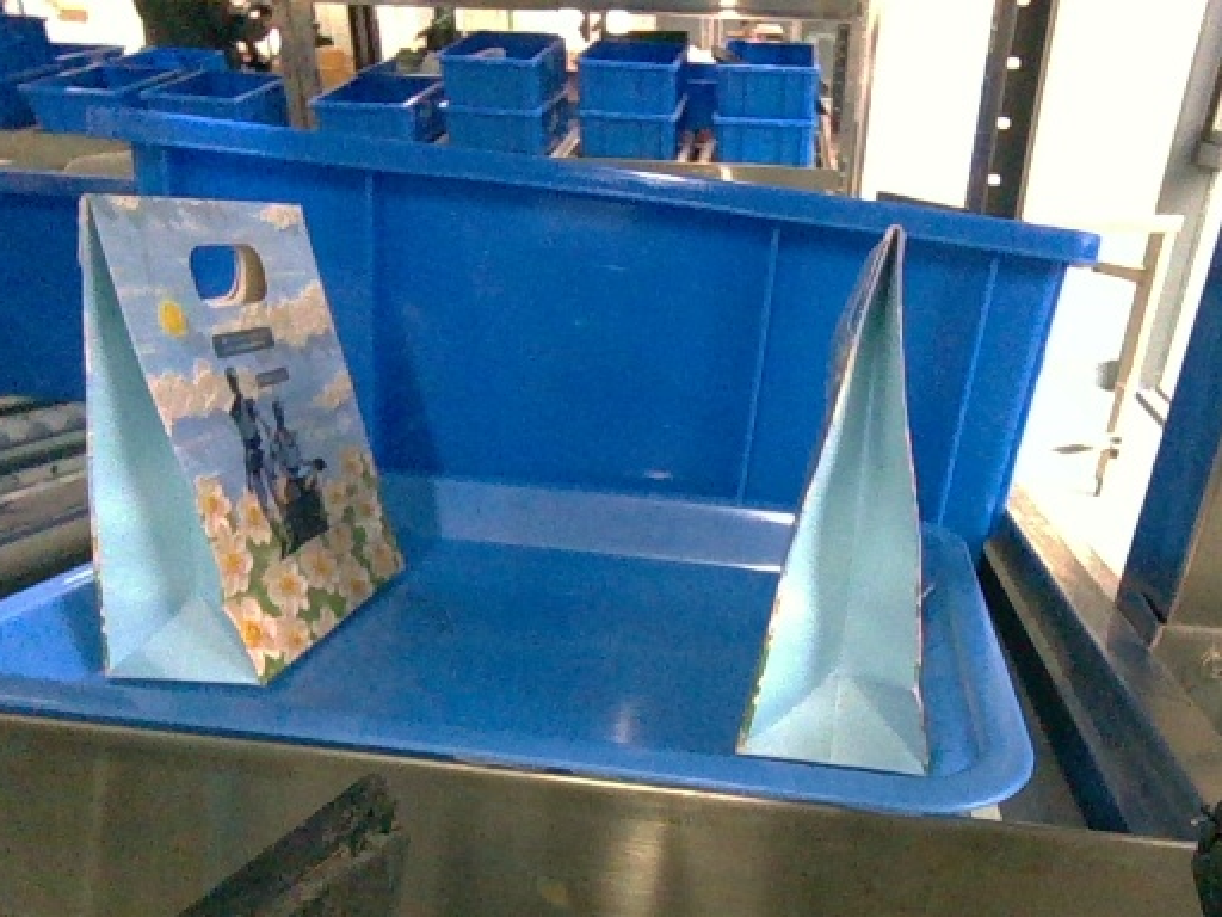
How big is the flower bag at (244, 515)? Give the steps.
True size ≈ 17.0 cm
Opposite edges: (231, 202), (252, 684)
Apparent size = sqrt((252 - 231)^2 + (684 - 202)^2) = 482 px
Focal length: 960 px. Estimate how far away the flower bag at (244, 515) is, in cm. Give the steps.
Distance = focal length * true size / apparent size = 960 * 17.0 / 482 = 33.9 cm
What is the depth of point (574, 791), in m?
0.23
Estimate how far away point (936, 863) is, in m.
0.23
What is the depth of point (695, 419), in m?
0.47
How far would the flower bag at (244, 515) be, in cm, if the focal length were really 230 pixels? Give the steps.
Distance = focal length * true size / apparent size = 230 * 17.0 / 482 = 8.1 cm
